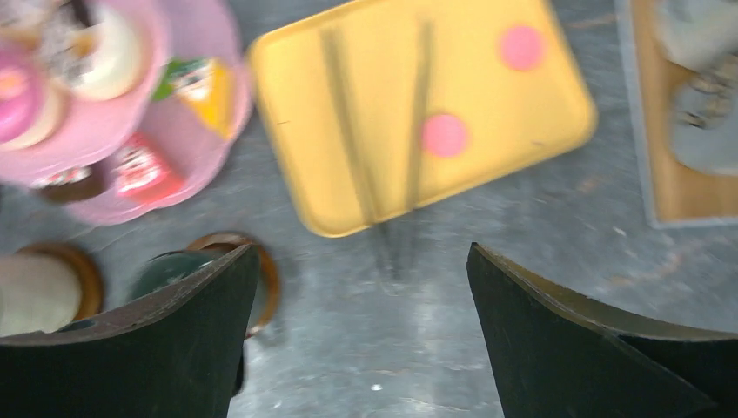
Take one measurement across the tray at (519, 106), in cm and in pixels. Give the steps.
True size ≈ 31.5 cm
Edges: (274, 147), (563, 37)
Size in pixels = √((563 - 274)² + (147 - 37)²) = 309 px
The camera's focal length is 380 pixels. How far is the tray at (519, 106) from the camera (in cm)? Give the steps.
Depth = focal length × true size / size in pixels = 380 × 31.5 / 309 = 38.7 cm
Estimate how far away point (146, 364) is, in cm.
7.4
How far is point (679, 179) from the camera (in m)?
0.364
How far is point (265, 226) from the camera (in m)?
0.379
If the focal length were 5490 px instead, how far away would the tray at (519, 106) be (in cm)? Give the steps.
Depth = focal length × true size / size in pixels = 5490 × 31.5 / 309 = 559.7 cm
